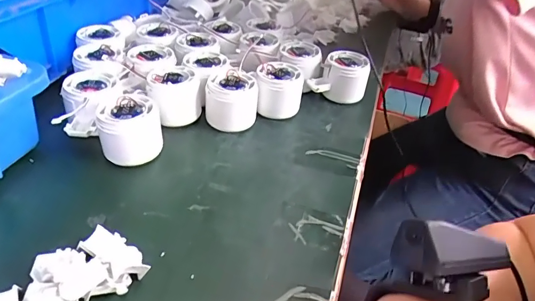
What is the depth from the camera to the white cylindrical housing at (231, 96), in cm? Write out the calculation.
Opposite edges: (231, 67), (231, 132)
True size across the view: about 7.5 cm
Size in the image = 132 - 67 = 65 px
Focal length: about 410 px
Distance = focal length * true size / size in the image = 410 * 7.5 / 65 = 47.3 cm
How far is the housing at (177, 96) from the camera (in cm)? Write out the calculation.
Opposite edges: (173, 65), (173, 127)
True size across the view: about 7.0 cm
Size in the image = 127 - 65 = 62 px
Distance = focal length * true size / size in the image = 410 * 7.0 / 62 = 46.3 cm
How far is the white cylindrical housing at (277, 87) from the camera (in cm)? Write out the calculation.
Opposite edges: (278, 61), (279, 120)
True size across the view: about 7.2 cm
Size in the image = sqrt((279 - 278)^2 + (120 - 61)^2) = 59 px
Distance = focal length * true size / size in the image = 410 * 7.2 / 59 = 50.0 cm
